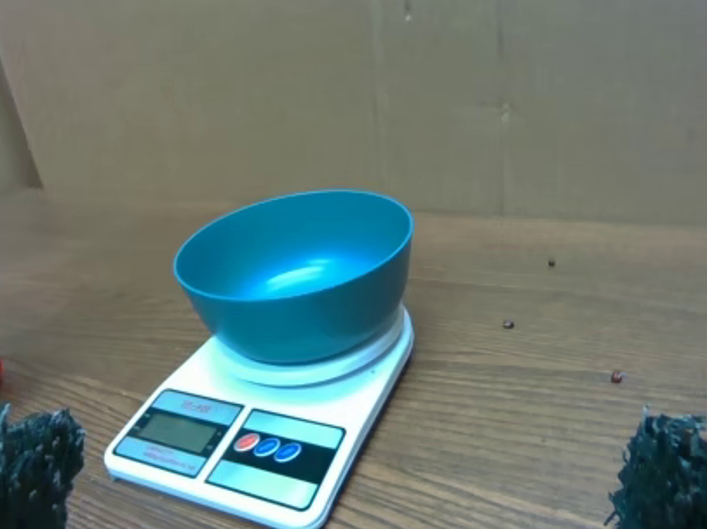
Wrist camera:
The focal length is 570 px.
Need to know the nearer one: the white scale or the blue bowl.
Answer:
the white scale
width of the blue bowl in centimetres?
Answer:
about 14.0 cm
So how far is the blue bowl at (289, 268) from the white scale at (244, 437) in centimetres?
Answer:
about 16.1 cm
